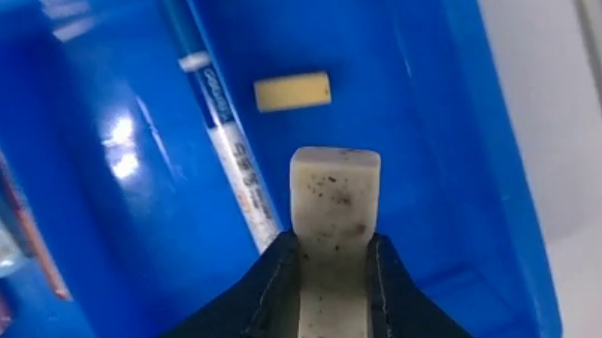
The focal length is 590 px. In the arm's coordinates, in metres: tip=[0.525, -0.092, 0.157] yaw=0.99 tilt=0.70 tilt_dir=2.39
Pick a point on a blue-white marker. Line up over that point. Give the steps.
Blue-white marker: pixel (248, 198)
Spot straight below the gripper: (333, 247)
Offset right in the image: about -0.027 m
Offset up in the image: about -0.014 m (measured parallel to the ground, though from here the point appears above the landing spot)
Image right, in the arm's axes = (cos(yaw), sin(yaw)) = (cos(0.99), sin(0.99)) = (0.549, 0.836)
Image up, in the arm's axes = (-sin(yaw), cos(yaw)) = (-0.836, 0.549)
Move = offset right * image right + offset up * image up = -0.027 * (0.549, 0.836) + (-0.014) * (-0.836, 0.549) = (-0.003, -0.030) m
New position = tip + move = (0.525, -0.092) + (-0.003, -0.030) = (0.522, -0.122) m
Distance to move = sqrt((-0.003)^2 + (-0.030)^2) = 0.030 m
Already lined up (within 0.02 m)? 0.030 >= 0.02, so no
